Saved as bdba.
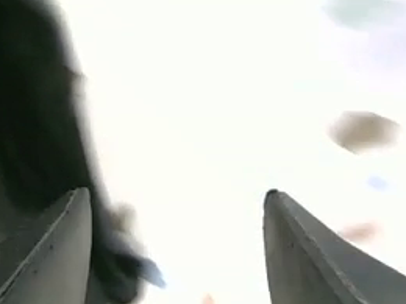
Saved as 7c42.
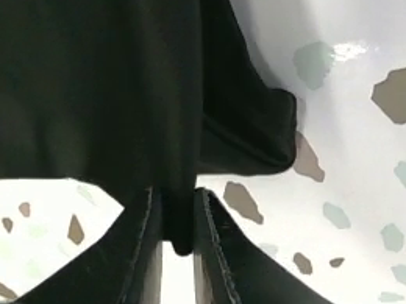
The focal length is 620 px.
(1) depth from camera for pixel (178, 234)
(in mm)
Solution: It's 155 mm away.
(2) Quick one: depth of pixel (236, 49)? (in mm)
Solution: It's 172 mm away.
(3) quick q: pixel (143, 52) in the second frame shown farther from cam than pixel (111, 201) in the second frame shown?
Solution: nope
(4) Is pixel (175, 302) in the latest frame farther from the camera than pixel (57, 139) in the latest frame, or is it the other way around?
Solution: Farther: pixel (175, 302) in the latest frame
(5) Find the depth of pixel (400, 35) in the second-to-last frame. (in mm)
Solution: It's 161 mm away.
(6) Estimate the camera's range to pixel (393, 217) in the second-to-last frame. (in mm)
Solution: Around 198 mm.
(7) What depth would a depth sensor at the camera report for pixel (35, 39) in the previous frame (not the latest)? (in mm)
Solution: About 194 mm.
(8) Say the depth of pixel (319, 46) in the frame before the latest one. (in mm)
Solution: 170 mm or so.
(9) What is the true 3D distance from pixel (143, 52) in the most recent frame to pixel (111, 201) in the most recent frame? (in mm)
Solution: About 89 mm, straight-line.
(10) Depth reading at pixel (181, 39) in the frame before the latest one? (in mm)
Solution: It's roughly 182 mm from the lens.
